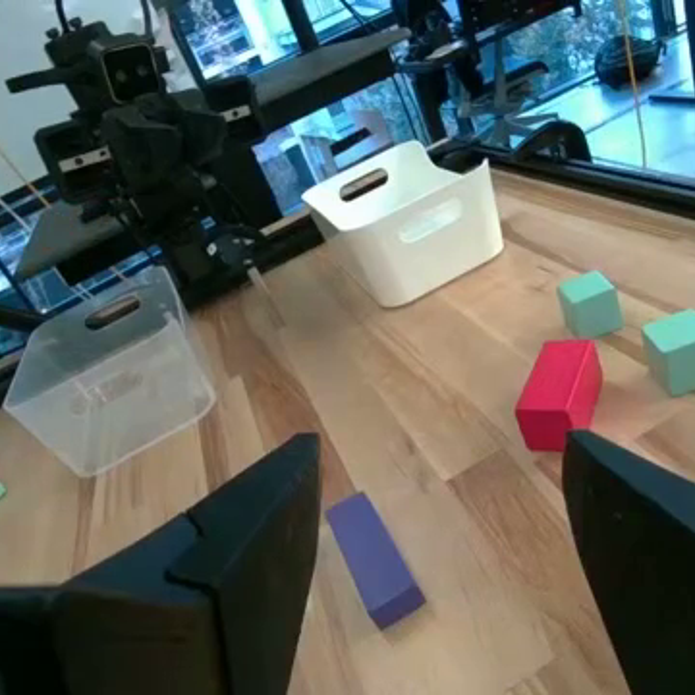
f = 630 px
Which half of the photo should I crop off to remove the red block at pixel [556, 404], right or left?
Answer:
Right.
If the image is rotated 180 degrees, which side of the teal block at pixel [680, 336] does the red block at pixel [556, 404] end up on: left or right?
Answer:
Right.
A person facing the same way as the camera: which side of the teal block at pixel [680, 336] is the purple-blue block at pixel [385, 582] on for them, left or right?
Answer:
Left.
